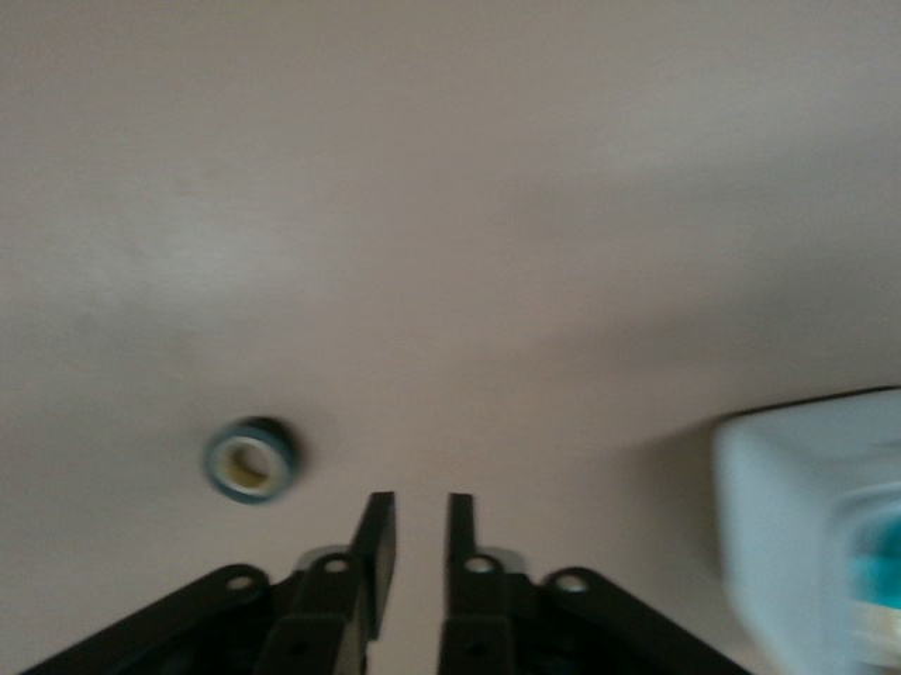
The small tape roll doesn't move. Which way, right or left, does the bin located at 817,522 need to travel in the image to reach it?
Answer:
left
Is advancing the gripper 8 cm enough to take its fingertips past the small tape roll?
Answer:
nope
